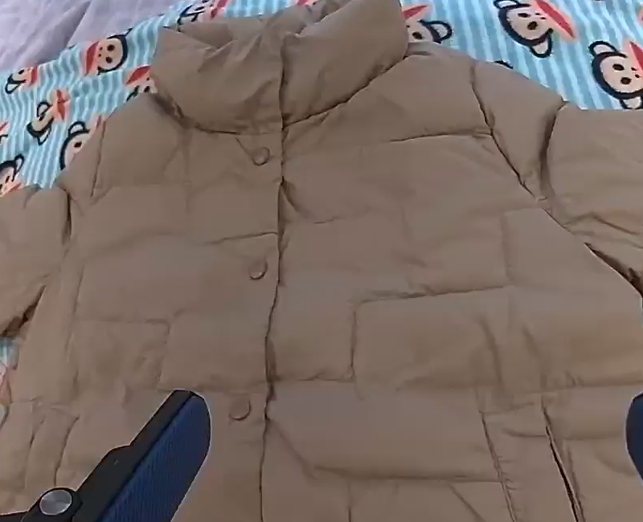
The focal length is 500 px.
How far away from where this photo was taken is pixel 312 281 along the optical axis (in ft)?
1.136

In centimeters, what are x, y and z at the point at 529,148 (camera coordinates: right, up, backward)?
(15.1, 8.4, -33.3)

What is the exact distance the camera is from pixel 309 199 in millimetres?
379

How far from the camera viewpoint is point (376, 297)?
0.325 meters

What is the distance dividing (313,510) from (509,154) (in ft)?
0.906

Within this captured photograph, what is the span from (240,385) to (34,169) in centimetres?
40.8

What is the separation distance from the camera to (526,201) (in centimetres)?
31.7

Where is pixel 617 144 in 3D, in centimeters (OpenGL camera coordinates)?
(21.8, 8.8, -31.3)

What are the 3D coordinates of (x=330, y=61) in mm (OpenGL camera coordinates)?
(3, 162, -380)

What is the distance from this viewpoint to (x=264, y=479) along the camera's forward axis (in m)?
0.284

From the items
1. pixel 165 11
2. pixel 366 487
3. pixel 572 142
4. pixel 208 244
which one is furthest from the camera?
pixel 165 11

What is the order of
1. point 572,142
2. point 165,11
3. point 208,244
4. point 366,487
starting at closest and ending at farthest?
point 366,487, point 572,142, point 208,244, point 165,11

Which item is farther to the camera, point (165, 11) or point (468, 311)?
point (165, 11)

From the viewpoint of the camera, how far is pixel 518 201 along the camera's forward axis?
319mm

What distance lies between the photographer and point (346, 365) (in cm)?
31.0

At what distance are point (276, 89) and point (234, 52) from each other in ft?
0.192

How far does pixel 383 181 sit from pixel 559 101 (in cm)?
16.3

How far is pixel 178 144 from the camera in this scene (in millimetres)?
426

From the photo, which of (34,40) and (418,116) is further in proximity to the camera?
(34,40)

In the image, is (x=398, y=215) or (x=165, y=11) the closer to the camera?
(x=398, y=215)

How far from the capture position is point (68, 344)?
382 millimetres

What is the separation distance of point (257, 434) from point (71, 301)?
0.218 metres

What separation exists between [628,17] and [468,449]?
437mm
